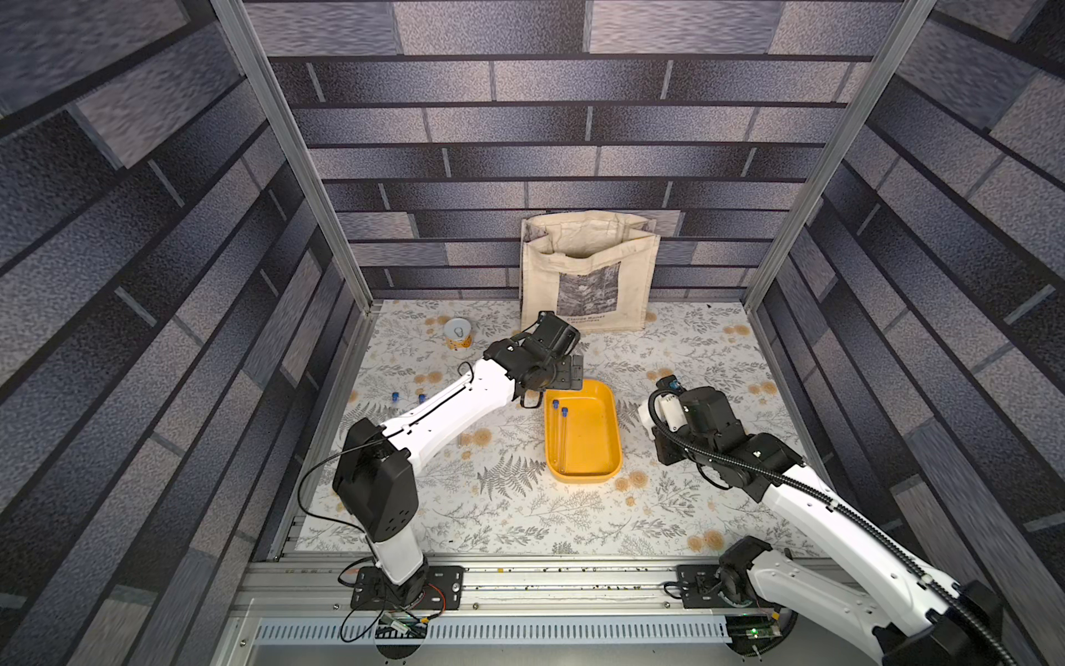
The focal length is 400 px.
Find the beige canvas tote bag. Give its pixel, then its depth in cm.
(587, 271), 95.0 cm
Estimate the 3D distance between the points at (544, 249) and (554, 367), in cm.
37.4
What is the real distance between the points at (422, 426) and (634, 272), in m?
0.72
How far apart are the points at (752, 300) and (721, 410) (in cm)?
78.8
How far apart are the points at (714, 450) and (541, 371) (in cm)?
28.7
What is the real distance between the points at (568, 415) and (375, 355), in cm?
55.7
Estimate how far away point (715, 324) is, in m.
1.18
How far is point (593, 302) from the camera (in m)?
1.06
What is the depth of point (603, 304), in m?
1.07
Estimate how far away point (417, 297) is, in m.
1.27
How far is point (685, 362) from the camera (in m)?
1.10
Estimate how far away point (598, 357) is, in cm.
111.1
